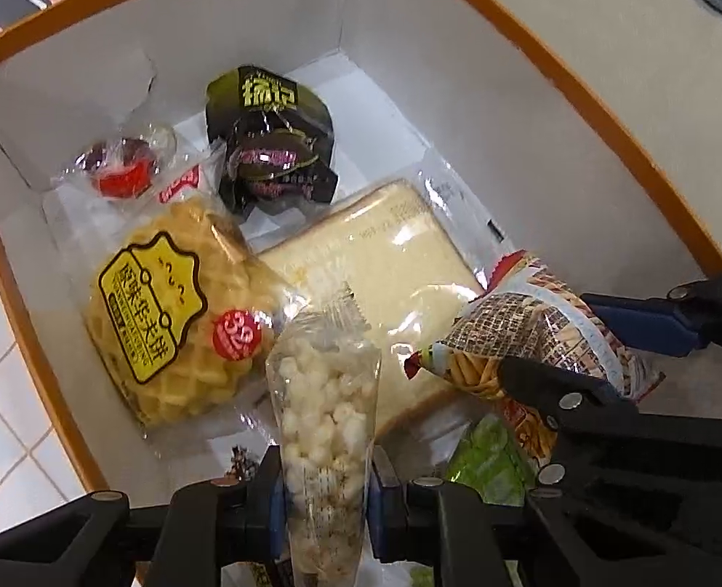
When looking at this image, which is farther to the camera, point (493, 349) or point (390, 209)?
point (390, 209)

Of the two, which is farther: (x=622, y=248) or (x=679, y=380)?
(x=622, y=248)

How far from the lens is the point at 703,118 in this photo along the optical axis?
0.341m

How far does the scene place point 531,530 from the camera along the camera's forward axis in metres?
0.086

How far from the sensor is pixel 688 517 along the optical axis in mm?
86

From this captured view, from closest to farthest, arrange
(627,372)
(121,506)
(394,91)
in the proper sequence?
(121,506), (627,372), (394,91)

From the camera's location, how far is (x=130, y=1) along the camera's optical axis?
199mm

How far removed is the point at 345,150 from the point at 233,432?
0.163 meters

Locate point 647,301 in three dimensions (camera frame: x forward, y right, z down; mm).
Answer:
(167, 98, 1)

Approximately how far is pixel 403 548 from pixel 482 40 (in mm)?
205

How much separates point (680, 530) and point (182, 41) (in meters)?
0.276

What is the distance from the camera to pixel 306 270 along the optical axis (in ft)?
0.778

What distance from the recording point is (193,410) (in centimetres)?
21.3

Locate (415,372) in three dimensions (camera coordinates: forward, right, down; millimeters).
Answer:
(225, 23, 33)

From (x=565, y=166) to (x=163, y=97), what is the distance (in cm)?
20.4

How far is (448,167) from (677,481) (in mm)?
229

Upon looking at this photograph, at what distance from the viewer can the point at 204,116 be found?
29.3cm

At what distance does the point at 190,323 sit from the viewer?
0.664 ft

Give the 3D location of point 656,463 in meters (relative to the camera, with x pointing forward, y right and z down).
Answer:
(0.110, 0.071, 0.039)

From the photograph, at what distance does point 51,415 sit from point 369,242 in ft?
0.525

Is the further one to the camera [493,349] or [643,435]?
[493,349]

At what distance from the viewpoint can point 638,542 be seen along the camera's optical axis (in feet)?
0.243

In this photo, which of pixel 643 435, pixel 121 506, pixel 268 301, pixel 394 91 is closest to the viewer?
pixel 121 506
